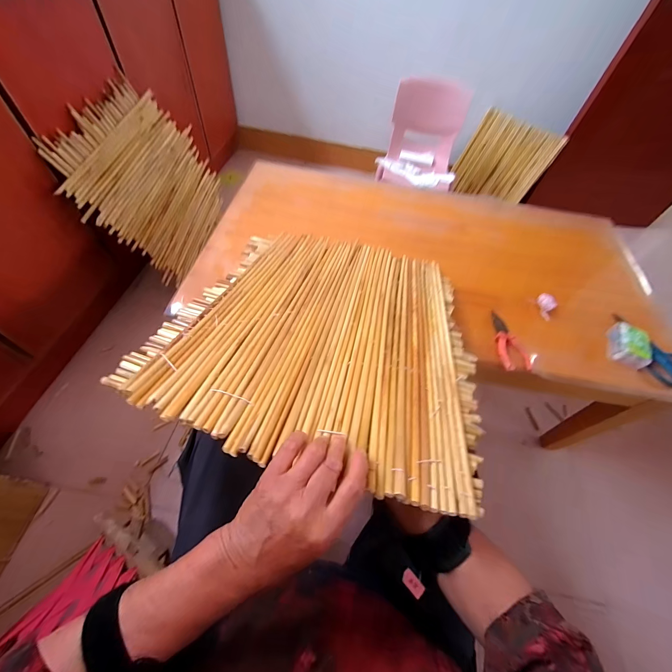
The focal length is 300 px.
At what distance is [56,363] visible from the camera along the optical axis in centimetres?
90.5

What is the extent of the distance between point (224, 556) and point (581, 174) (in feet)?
5.87

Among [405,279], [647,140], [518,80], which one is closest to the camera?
[405,279]

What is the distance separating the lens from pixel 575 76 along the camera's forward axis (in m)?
1.20

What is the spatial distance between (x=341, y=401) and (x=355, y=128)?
170.5 cm

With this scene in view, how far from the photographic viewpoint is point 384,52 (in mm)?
1373

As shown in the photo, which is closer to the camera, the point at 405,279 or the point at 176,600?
the point at 176,600

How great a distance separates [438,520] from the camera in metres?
0.29

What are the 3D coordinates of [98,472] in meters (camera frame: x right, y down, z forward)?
(-0.614, 0.351, 0.777)

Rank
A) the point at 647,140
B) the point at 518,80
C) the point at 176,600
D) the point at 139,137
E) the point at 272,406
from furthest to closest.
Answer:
the point at 518,80
the point at 647,140
the point at 139,137
the point at 272,406
the point at 176,600

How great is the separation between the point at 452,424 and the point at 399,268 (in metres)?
0.39

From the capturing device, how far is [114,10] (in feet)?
2.59

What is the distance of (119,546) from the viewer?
0.52 m

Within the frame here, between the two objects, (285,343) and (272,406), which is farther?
(285,343)

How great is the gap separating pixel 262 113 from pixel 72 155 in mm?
1095

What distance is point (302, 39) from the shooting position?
1.36 m

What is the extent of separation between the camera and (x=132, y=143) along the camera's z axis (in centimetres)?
88.9

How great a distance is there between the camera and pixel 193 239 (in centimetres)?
110.9

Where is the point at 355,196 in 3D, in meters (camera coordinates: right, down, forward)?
(0.054, -0.387, 0.836)

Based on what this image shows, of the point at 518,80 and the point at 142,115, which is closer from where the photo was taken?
the point at 142,115

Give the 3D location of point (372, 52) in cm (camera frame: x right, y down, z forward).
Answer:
(16.9, -129.9, 138.0)

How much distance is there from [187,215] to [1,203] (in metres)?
0.49

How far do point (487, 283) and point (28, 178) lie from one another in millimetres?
1074
